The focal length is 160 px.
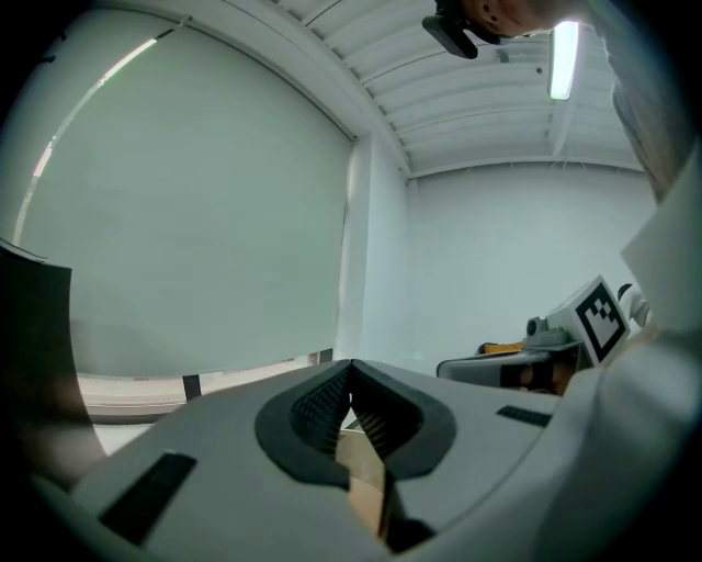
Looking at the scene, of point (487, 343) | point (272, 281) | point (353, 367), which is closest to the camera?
point (353, 367)

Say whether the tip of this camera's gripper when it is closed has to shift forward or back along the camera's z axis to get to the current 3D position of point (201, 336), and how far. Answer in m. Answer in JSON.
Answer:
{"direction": "forward", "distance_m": 0.396}

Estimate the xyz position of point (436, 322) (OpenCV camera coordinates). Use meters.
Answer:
(0.969, 0.468, 1.757)

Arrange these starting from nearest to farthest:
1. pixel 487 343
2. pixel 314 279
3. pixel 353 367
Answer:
pixel 353 367 < pixel 314 279 < pixel 487 343

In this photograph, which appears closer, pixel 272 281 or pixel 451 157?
pixel 272 281

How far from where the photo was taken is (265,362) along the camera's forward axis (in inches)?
28.89

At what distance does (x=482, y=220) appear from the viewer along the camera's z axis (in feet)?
5.191

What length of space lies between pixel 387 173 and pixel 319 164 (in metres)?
0.823

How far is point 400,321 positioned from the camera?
173.1 cm

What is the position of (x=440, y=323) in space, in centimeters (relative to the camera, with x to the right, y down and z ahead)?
(101.3, 47.8, 173.1)

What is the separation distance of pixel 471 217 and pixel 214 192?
2.326m

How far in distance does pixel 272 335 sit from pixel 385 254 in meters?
1.060

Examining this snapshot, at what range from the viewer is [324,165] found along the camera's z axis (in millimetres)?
1048

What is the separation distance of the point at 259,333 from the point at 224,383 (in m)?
0.466

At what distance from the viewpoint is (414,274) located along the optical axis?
1949 mm

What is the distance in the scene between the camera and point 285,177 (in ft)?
2.654

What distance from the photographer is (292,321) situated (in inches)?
34.49

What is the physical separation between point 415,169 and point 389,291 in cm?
173.6

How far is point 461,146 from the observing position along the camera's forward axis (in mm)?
1494

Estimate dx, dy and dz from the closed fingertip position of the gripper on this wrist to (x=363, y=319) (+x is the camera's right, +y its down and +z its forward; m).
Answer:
(0.072, 0.208, 0.994)

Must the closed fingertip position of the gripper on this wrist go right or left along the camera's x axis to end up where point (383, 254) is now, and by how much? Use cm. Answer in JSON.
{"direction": "right", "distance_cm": 25.6}

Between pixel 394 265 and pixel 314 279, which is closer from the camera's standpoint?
pixel 314 279

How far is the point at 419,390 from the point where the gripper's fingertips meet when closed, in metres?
0.053

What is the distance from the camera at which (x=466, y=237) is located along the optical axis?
1.671 meters

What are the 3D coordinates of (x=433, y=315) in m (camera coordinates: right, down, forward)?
(0.948, 0.394, 1.778)

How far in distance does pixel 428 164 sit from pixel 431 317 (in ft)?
6.534
